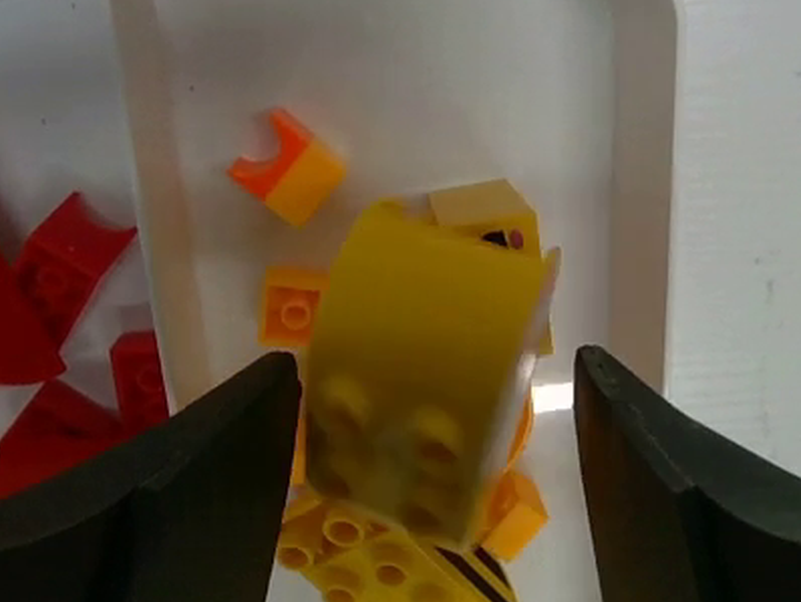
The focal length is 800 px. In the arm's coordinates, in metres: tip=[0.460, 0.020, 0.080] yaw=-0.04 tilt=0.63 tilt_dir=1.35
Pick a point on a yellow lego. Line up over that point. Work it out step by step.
Yellow lego: pixel (429, 327)
Where the gripper would land: (435, 366)
Gap right in the image ≈ -0.002 m
Gap up in the image ≈ 0.013 m
Image right, in the arm's axes = (cos(yaw), sin(yaw)) = (cos(-0.04), sin(-0.04)) = (0.999, -0.040)
Image up, in the arm's axes = (-sin(yaw), cos(yaw)) = (0.040, 0.999)
Move = gap right * image right + gap up * image up = -0.002 * (0.999, -0.040) + 0.013 * (0.040, 0.999) = (-0.001, 0.013) m
Target = tip + move = (0.460, 0.020) + (-0.001, 0.013) = (0.459, 0.033) m
Distance to move = sqrt((-0.001)^2 + 0.013^2) = 0.013 m
Already lined up (within 0.02 m)? 0.013 < 0.02, so yes
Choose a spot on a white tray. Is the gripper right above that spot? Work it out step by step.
White tray: pixel (520, 65)
Where the gripper would land: (435, 366)
Gap right in the image ≈ 0.025 m
Gap up in the image ≈ 0.053 m
Image right, in the arm's axes = (cos(yaw), sin(yaw)) = (cos(-0.04), sin(-0.04)) = (0.999, -0.040)
Image up, in the arm's axes = (-sin(yaw), cos(yaw)) = (0.040, 0.999)
Move = gap right * image right + gap up * image up = 0.025 * (0.999, -0.040) + 0.053 * (0.040, 0.999) = (0.027, 0.052) m
Target = tip + move = (0.460, 0.020) + (0.027, 0.052) = (0.487, 0.072) m
Distance to move = sqrt(0.027^2 + 0.052^2) = 0.059 m
Lined up (within 0.02 m)? 0.059 >= 0.02, so no
